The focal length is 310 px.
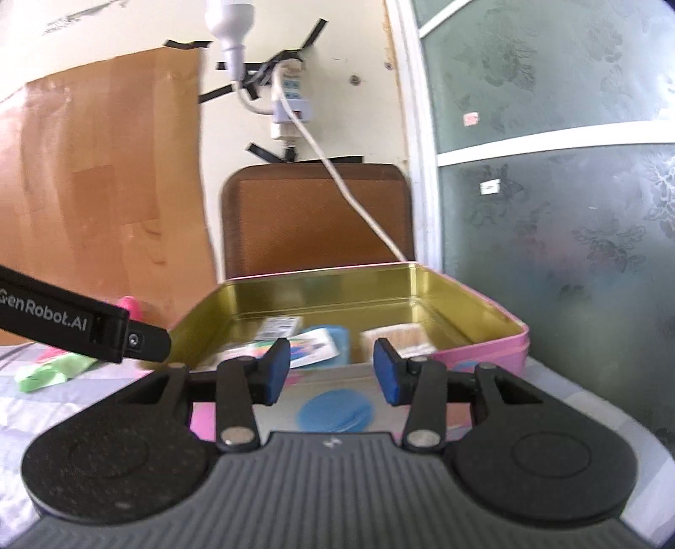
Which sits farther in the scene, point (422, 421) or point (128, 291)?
point (128, 291)

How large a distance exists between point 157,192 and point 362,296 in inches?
16.24

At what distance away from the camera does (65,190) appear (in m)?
0.442

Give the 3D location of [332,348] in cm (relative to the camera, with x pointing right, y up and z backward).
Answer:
(0.3, -6.4, -26.6)

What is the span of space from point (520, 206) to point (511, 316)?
218 mm

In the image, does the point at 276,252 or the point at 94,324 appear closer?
the point at 94,324

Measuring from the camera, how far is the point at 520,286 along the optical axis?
39.1cm

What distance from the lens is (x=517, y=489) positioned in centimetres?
3.8

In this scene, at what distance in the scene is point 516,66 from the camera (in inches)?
11.95

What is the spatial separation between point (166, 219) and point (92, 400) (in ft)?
1.189

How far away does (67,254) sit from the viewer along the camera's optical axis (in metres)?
0.469

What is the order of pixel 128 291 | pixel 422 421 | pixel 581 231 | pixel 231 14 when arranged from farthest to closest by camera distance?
pixel 128 291, pixel 231 14, pixel 581 231, pixel 422 421

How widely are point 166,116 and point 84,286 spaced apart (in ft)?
1.207

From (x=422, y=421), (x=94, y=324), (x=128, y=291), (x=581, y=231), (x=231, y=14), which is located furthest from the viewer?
(x=128, y=291)

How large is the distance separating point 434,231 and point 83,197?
69.1cm

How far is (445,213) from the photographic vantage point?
0.559 metres

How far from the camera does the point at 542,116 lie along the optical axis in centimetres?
29.2

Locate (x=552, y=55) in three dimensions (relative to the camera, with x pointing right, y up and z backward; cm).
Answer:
(27.3, 26.5, -23.8)

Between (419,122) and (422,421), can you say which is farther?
(419,122)

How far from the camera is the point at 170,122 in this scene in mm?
482

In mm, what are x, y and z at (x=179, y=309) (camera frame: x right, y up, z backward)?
(-283, -70, -551)

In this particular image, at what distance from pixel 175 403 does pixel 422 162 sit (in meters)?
0.607

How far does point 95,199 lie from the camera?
0.469 meters
